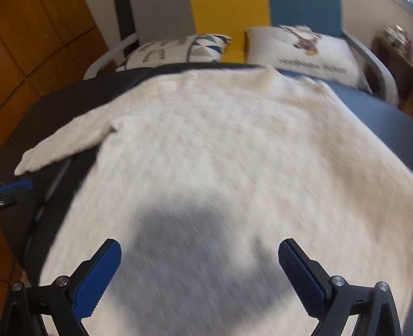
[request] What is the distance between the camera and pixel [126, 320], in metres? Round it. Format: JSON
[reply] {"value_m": 0.11}
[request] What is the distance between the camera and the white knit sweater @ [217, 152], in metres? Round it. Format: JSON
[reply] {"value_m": 0.21}
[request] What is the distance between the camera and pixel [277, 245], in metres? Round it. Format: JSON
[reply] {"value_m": 0.14}
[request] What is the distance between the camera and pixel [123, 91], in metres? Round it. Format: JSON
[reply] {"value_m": 0.35}
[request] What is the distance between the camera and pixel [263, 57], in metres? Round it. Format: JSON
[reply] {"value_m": 0.61}
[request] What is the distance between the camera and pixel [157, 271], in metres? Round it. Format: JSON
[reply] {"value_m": 0.14}
